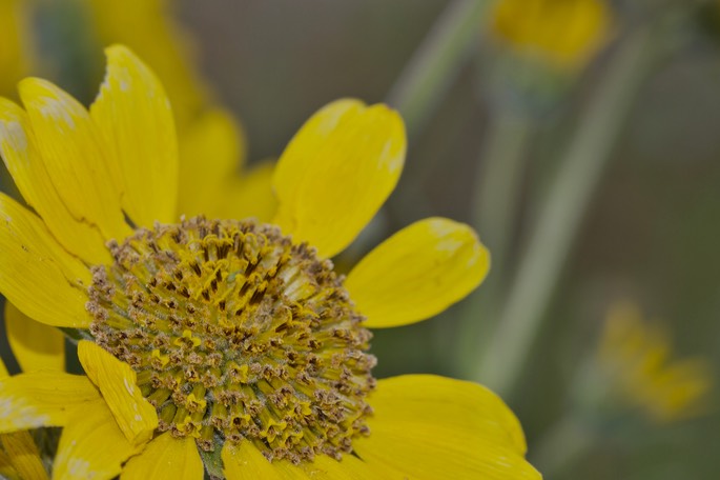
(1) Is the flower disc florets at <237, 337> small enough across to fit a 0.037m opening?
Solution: Yes.
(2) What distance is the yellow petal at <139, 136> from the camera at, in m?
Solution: Approx. 0.113m.
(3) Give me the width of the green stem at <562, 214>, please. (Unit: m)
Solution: Approx. 0.004m.
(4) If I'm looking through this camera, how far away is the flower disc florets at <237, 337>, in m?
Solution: Approx. 0.110m.
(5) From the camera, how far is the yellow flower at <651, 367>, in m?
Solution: Approx. 0.174m.
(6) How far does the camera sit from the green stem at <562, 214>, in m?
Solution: Approx. 0.157m.
